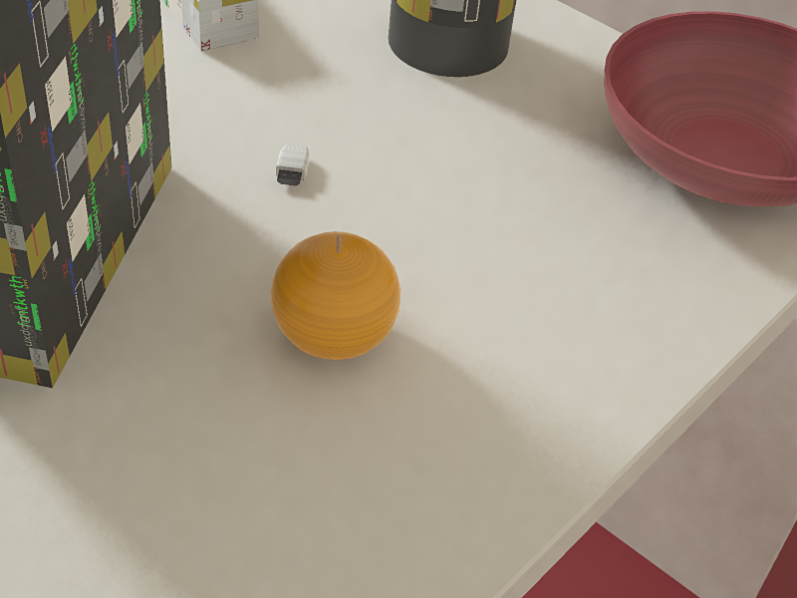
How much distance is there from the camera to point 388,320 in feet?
2.056

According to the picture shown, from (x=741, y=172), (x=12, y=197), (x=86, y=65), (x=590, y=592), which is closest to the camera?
(x=12, y=197)

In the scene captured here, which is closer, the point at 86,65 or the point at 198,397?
the point at 86,65

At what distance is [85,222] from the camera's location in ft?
2.045

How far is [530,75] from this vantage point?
860 mm

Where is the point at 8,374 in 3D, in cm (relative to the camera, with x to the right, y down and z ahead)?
(-20.0, 3.9, 62.2)

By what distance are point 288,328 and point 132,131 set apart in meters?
0.147

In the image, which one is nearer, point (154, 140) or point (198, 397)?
point (198, 397)

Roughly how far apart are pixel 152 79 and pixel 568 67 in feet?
1.057

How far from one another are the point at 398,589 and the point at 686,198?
0.347 m

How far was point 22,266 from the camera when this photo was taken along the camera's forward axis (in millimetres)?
563

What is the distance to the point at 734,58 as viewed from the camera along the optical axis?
33.24 inches

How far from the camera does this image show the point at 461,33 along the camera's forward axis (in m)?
0.826

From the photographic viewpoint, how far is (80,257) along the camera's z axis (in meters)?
0.626

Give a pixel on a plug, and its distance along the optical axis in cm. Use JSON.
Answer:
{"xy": [292, 164], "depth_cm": 75.1}

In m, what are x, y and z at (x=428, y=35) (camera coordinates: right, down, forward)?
(0.021, -0.181, 0.831)

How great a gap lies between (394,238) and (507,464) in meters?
0.176

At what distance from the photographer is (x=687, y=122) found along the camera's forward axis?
2.712 ft
